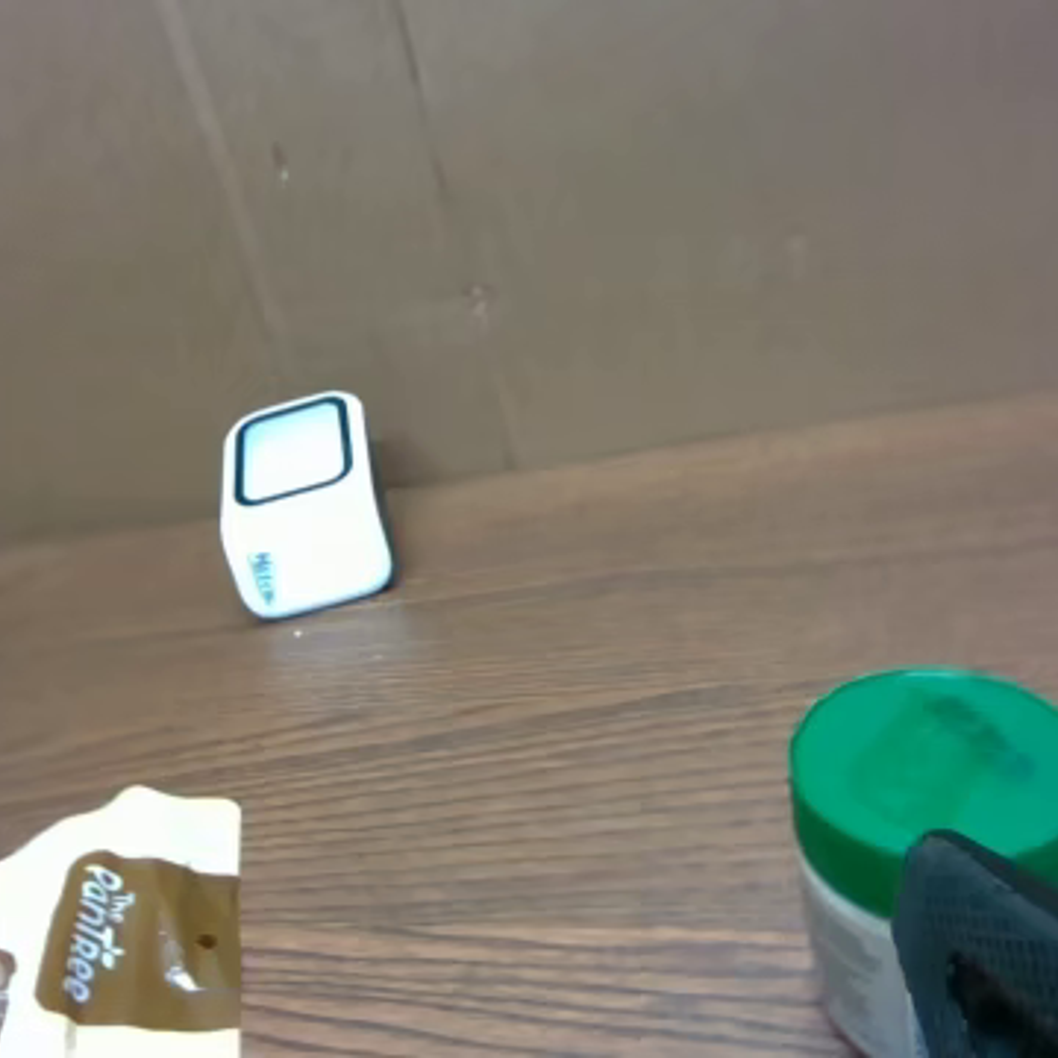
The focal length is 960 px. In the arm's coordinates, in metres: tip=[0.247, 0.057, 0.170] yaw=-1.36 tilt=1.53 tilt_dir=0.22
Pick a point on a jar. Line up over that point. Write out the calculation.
Jar: pixel (933, 747)
Going straight down, the gripper lands: below the image
Error right in the image ≈ 0.091 m
Error up in the image ≈ 0.103 m
Image right, in the arm's axes = (cos(yaw), sin(yaw)) = (cos(-1.36), sin(-1.36)) = (0.209, -0.978)
Image up, in the arm's axes = (-sin(yaw), cos(yaw)) = (0.978, 0.209)
Move = error right × image right + error up × image up = 0.091 × (0.209, -0.978) + 0.103 × (0.978, 0.209) = (0.120, -0.067) m
Goal = tip + move = (0.247, 0.057) + (0.120, -0.067) = (0.367, -0.010) m
Length of the move = √(0.120² + (-0.067)²) = 0.137 m
Lined up before the move (within 0.02 m)? 0.137 ≥ 0.02, so no
